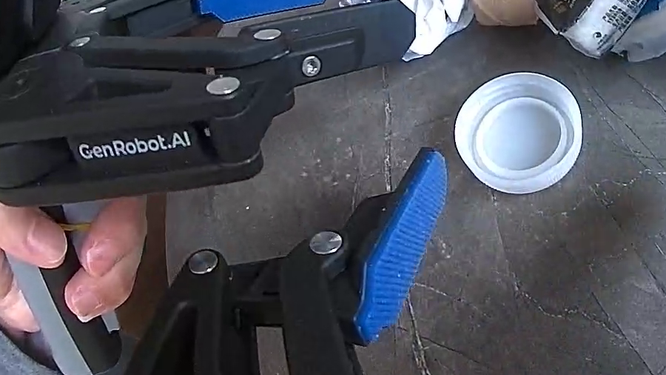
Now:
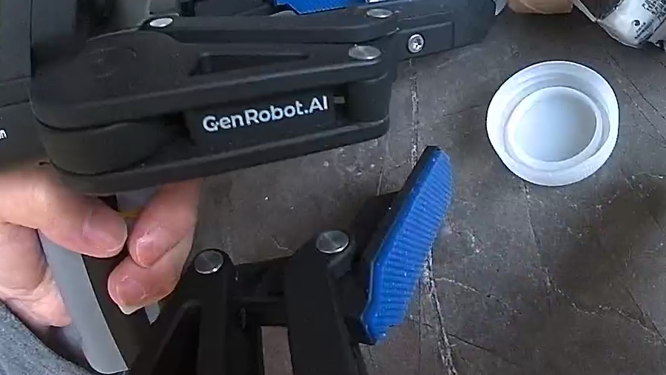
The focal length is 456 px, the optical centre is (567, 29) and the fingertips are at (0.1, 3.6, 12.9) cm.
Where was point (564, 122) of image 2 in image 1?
[530, 131]
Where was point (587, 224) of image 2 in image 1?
[553, 231]
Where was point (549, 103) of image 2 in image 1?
[515, 113]
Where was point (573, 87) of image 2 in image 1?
[539, 97]
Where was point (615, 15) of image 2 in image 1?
[576, 28]
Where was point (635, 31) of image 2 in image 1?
[596, 43]
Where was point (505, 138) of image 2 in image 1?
[473, 147]
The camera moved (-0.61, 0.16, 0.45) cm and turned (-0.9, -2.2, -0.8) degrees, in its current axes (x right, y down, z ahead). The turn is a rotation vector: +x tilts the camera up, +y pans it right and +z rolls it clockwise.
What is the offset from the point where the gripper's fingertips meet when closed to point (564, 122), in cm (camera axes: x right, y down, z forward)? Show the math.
In image 1: (530, 131)
Lens distortion: small
With the camera's turn undone = (530, 131) rotated by (0.9, 2.2, 0.8) degrees = (546, 123)
Disparity in x = 546 - 564 = -18 px
Pixels from centre = 546 - 567 = -21 px
Depth = (focal length * move right - pixels from centre * move ahead) / disparity = (456 * (-0.61) - (-21) * 0.45) / (-18) = (-278.16 - (-9.45)) / (-18) = -268.71 / (-18) = 14.9 cm
Right of the camera = (x - centre x) * depth / focal length = (564 - 567) * 14.9 / 456 = -0.1 cm
Down from the camera = (y - centre y) * depth / focal length = (122 - 29) * 14.9 / 456 = 3.0 cm
Offset = (right, down, depth) - fingertips = (-0.1, 3.0, 14.9) - (0.1, 3.6, 12.9) = (-0.2, -0.6, 2.0) cm
Between the fingers? no
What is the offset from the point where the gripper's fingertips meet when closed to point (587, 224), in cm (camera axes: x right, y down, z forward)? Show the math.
In image 1: (553, 231)
Lens distortion: too large to triangulate
Depth ≈ 12.4 cm
Right of the camera ≈ 0.6 cm
Down from the camera ≈ 5.7 cm
Offset = (right, down, depth) - fingertips = (0.6, 5.7, 12.4) - (0.1, 3.6, 12.9) = (0.5, 2.1, -0.5) cm
Between the fingers? no
